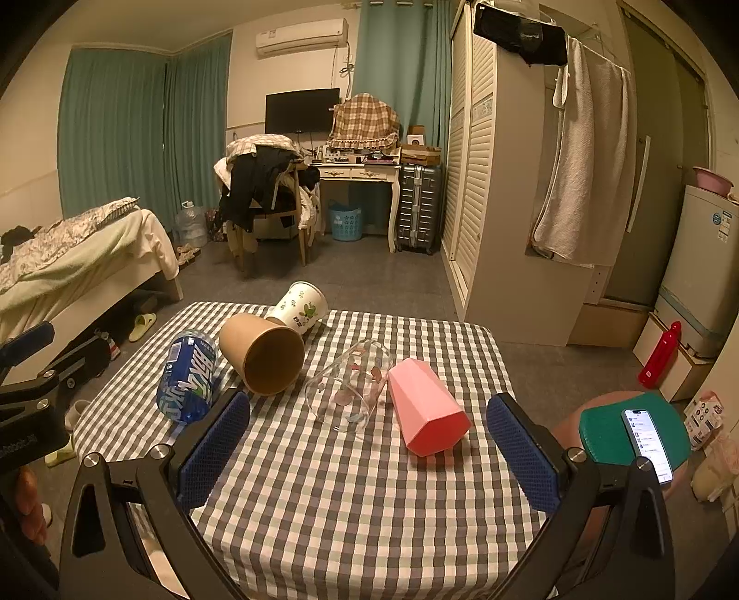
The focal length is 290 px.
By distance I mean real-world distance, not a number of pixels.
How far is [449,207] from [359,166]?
765 millimetres

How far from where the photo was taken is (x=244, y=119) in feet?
7.298

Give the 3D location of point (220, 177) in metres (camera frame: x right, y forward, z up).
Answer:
(-0.919, 1.447, 0.813)

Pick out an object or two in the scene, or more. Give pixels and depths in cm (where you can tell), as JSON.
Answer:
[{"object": "clear glass", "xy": [351, 386]}, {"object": "white floral cup", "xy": [300, 307], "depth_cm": 39.2}, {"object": "brown paper cup", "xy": [261, 353], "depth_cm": 35.1}, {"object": "blue bottle", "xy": [190, 379], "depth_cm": 25.1}, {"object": "checked table", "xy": [360, 508], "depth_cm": 20.6}, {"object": "phone", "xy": [647, 443]}]

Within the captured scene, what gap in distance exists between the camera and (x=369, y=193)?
2.390 m

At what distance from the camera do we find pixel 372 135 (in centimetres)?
206.2

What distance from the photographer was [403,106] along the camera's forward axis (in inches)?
78.99

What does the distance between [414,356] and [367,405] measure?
109 millimetres

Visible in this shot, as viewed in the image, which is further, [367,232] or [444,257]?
[367,232]

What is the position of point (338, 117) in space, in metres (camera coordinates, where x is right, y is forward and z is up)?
(-0.267, 2.041, 1.658)

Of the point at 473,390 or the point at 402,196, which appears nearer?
the point at 473,390

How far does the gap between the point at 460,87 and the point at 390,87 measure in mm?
726

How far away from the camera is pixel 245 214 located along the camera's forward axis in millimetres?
1480

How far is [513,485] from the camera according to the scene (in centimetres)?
21.4

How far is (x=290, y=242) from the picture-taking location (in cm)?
238.1

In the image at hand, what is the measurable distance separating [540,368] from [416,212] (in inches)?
58.45

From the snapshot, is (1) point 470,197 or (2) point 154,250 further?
(1) point 470,197

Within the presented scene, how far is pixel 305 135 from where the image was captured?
7.395 ft
